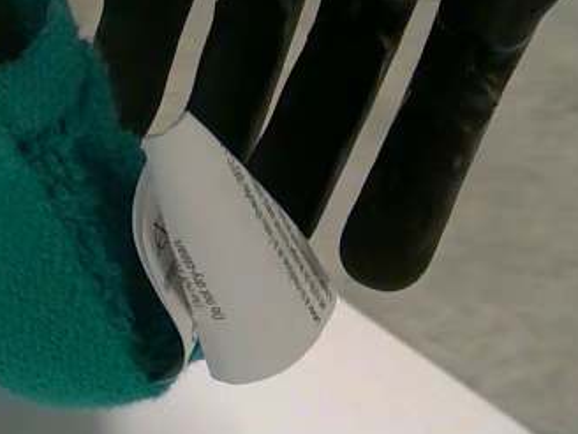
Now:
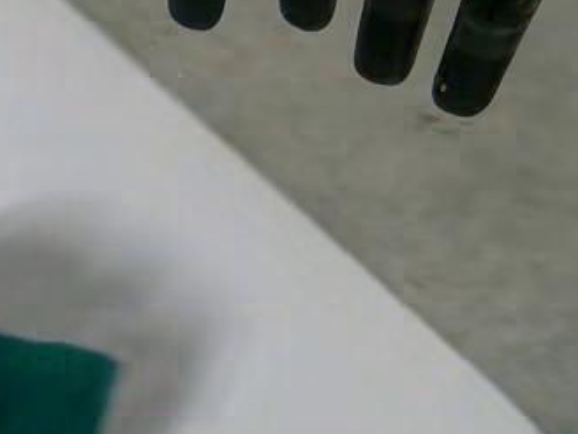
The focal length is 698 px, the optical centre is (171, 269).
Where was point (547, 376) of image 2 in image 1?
[548, 403]
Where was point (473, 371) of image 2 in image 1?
[487, 405]
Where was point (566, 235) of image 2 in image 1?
[543, 291]
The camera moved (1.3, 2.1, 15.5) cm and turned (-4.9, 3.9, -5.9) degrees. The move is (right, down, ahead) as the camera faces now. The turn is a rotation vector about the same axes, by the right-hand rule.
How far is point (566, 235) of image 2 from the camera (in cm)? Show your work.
In image 1: (543, 291)
Lens distortion: small
Corrected for the turn = (543, 291) rotated by (4.9, -3.9, 5.9) degrees = (483, 266)
Parallax in x = 483 - 566 = -83 px
Pixels from centre = 483 - 171 = 312 px
Depth = (focal length * move right - pixels from centre * move ahead) / parallax = (698 * 1.3 - 312 * 15.5) / (-83) = (907.4 - 4836) / (-83) = -3928.6 / (-83) = 47.3 cm
